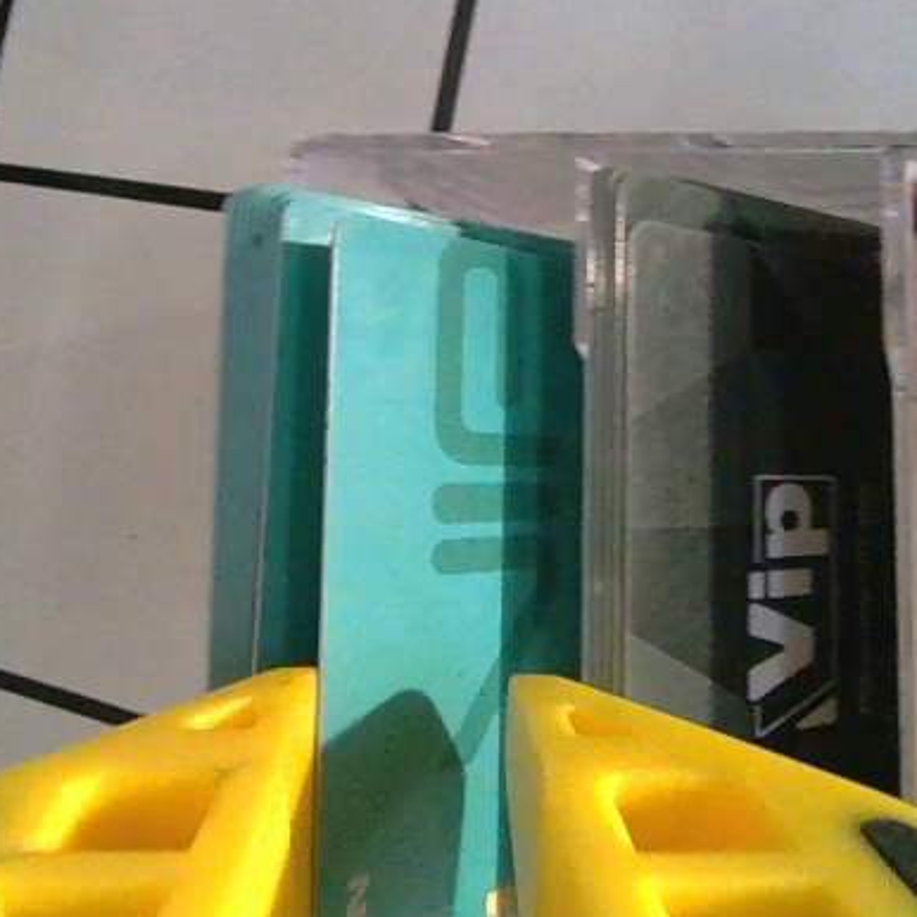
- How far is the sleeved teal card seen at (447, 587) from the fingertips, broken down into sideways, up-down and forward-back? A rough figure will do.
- right 0 cm; up 1 cm; forward 1 cm
